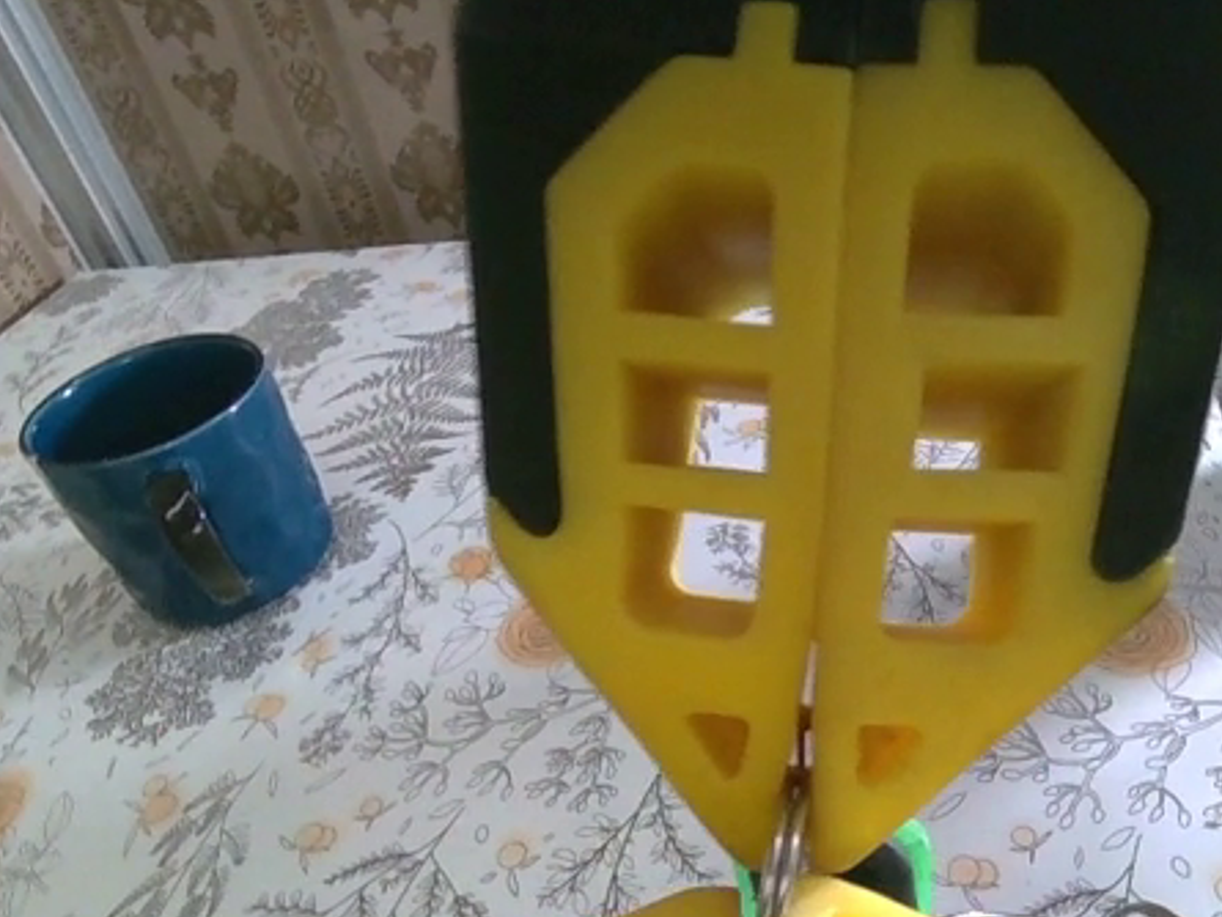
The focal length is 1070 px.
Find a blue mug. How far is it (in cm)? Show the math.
Position in the image: (168, 451)
Endpoints: (82, 533), (291, 429)
Apparent size = √((291 - 82)² + (533 - 429)²) = 233 px
Actual size ≈ 8.2 cm
Depth = focal length × actual size / apparent size = 1070 × 8.2 / 233 = 37.7 cm
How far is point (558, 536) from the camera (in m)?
0.08
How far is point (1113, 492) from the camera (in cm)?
7.5
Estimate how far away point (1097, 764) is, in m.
0.32
